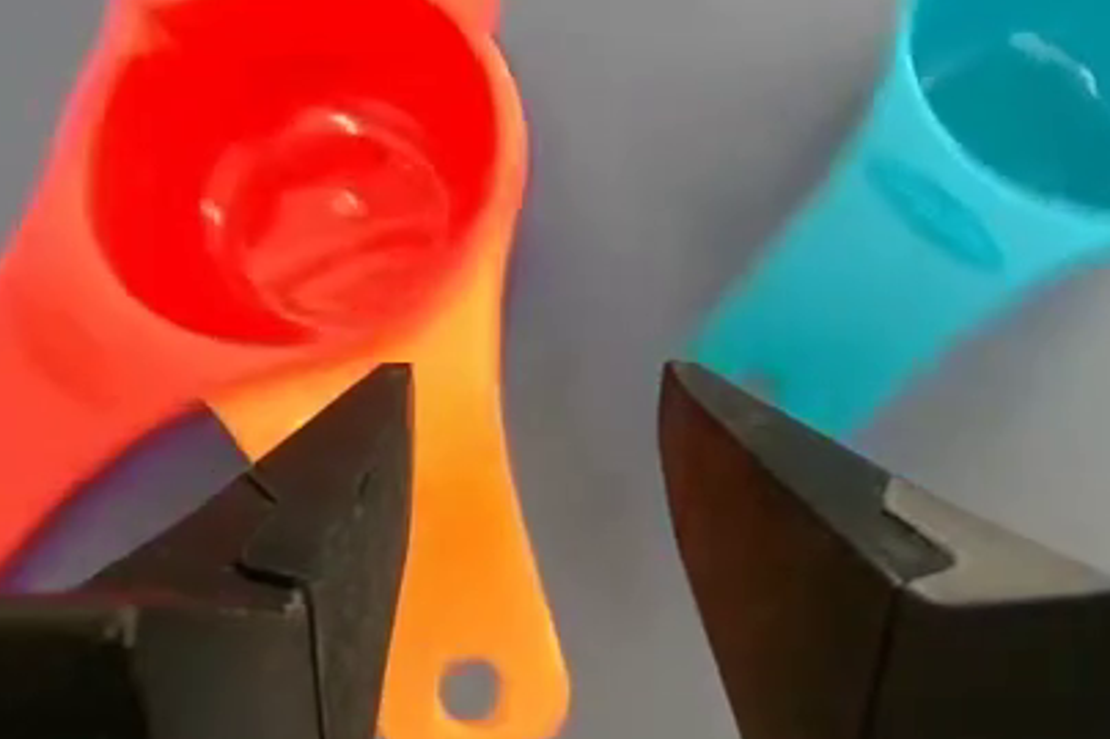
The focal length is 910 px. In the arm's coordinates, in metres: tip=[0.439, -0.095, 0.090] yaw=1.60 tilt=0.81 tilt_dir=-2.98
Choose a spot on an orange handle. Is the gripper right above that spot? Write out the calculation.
Orange handle: pixel (465, 498)
Where the gripper would land: (576, 524)
Gap right in the image ≈ -0.014 m
Gap up in the image ≈ -0.005 m, after correcting for the viewing angle (in raw pixels, the point is above the landing spot)
Image right, in the arm's axes = (cos(yaw), sin(yaw)) = (cos(1.60), sin(1.60)) = (-0.029, 1.000)
Image up, in the arm's axes = (-sin(yaw), cos(yaw)) = (-1.000, -0.029)
Move = gap right × image right + gap up × image up = -0.014 × (-0.029, 1.000) + (-0.005) × (-1.000, -0.029) = (0.005, -0.014) m
Target = tip + move = (0.439, -0.095) + (0.005, -0.014) = (0.444, -0.109) m
Length of the move = √(0.005² + (-0.014)²) = 0.015 m
Lined up (within 0.02 m)? 0.015 < 0.02, so yes
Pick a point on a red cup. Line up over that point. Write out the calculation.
Red cup: pixel (298, 182)
Where the gripper would land: (576, 524)
Gap right in the image ≈ -0.049 m
Gap up in the image ≈ 0.060 m
Image right, in the arm's axes = (cos(yaw), sin(yaw)) = (cos(1.60), sin(1.60)) = (-0.029, 1.000)
Image up, in the arm's axes = (-sin(yaw), cos(yaw)) = (-1.000, -0.029)
Move = gap right × image right + gap up × image up = -0.049 × (-0.029, 1.000) + 0.060 × (-1.000, -0.029) = (-0.059, -0.051) m
Target = tip + move = (0.439, -0.095) + (-0.059, -0.051) = (0.380, -0.146) m
Length of the move = √((-0.059)² + (-0.051)²) = 0.078 m
Lined up before the move (within 0.02 m)? 0.078 ≥ 0.02, so no
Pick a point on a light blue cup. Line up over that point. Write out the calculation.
Light blue cup: pixel (1086, 83)
Where the gripper would land: (576, 524)
Gap right in the image ≈ 0.109 m
Gap up in the image ≈ 0.084 m
Image right, in the arm's axes = (cos(yaw), sin(yaw)) = (cos(1.60), sin(1.60)) = (-0.029, 1.000)
Image up, in the arm's axes = (-sin(yaw), cos(yaw)) = (-1.000, -0.029)
Move = gap right × image right + gap up × image up = 0.109 × (-0.029, 1.000) + 0.084 × (-1.000, -0.029) = (-0.087, 0.107) m
Target = tip + move = (0.439, -0.095) + (-0.087, 0.107) = (0.352, 0.012) m
Length of the move = √((-0.087)² + 0.107²) = 0.138 m
Lined up before the move (within 0.02 m)? 0.138 ≥ 0.02, so no
